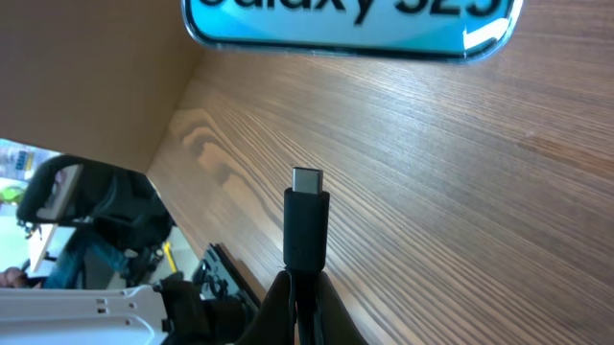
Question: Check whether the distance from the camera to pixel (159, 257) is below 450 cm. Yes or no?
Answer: Yes

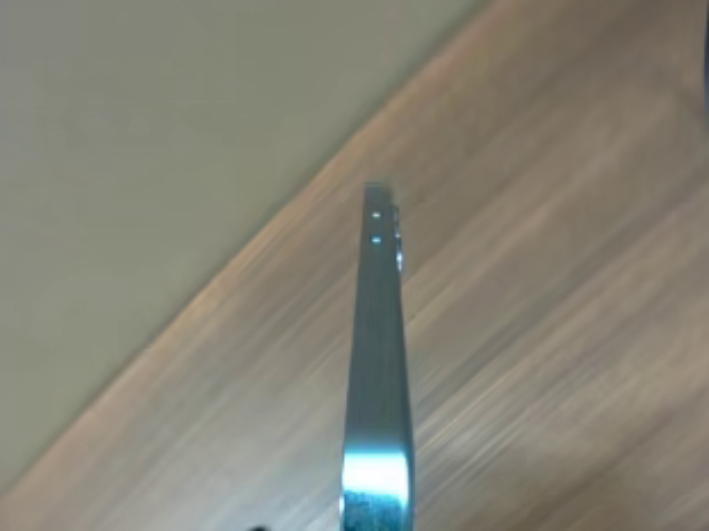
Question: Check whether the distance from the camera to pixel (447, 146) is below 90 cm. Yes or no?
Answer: Yes

